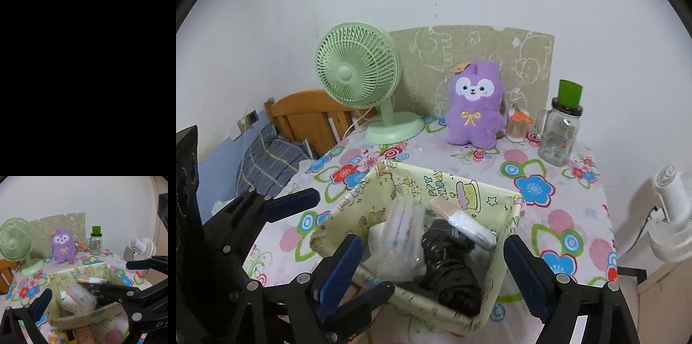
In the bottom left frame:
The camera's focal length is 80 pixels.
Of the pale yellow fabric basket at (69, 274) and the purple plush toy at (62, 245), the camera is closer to the pale yellow fabric basket.
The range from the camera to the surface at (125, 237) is 0.710 m.
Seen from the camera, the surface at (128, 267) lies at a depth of 0.154 m.
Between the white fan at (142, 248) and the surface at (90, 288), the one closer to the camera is the surface at (90, 288).
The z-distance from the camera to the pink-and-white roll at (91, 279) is 0.240 m.
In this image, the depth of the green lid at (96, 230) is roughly 0.450 m.
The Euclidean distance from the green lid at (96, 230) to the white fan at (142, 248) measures 0.487 m.
